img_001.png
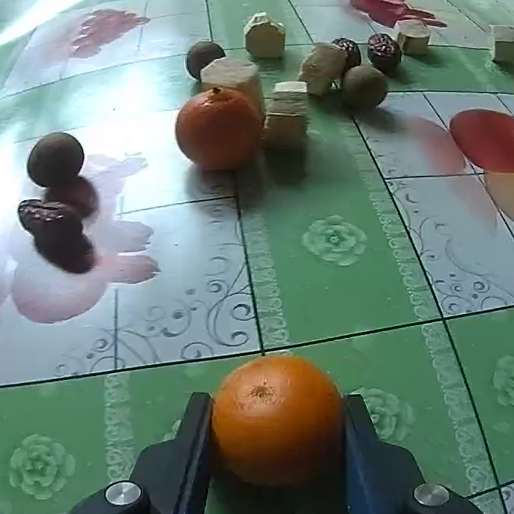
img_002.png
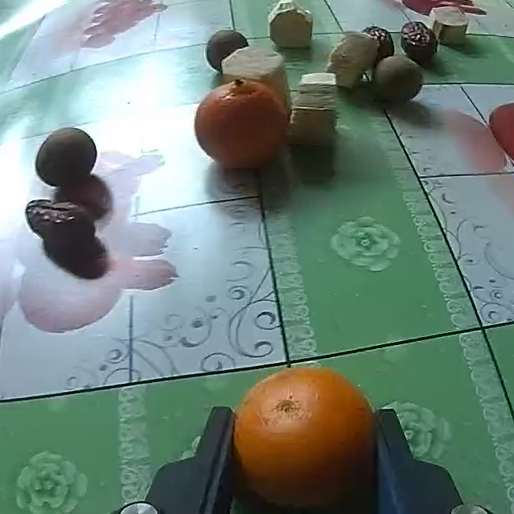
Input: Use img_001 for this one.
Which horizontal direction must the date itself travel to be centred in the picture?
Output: right
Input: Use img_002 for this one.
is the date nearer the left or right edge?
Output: left
